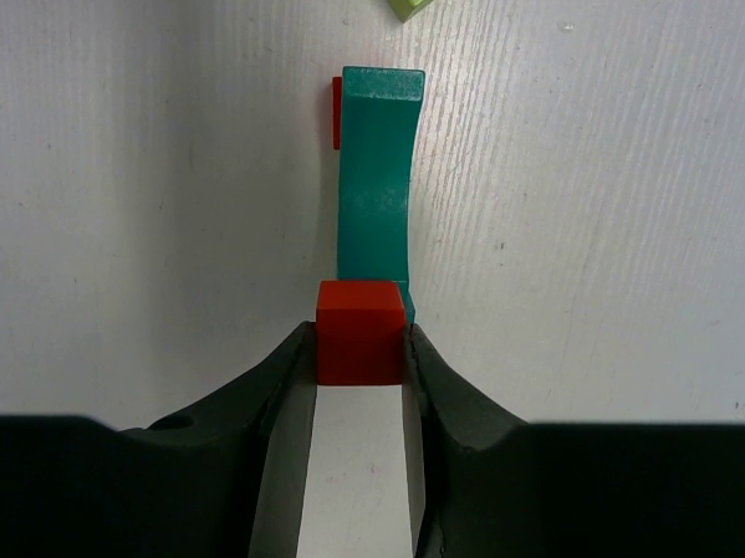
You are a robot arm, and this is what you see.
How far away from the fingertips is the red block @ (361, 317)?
1.3 cm.
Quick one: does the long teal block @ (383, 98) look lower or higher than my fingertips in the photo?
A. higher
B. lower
A
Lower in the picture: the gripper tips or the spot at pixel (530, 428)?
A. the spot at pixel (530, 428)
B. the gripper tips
A
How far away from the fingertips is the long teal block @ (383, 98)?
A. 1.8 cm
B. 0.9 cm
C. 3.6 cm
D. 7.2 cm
D
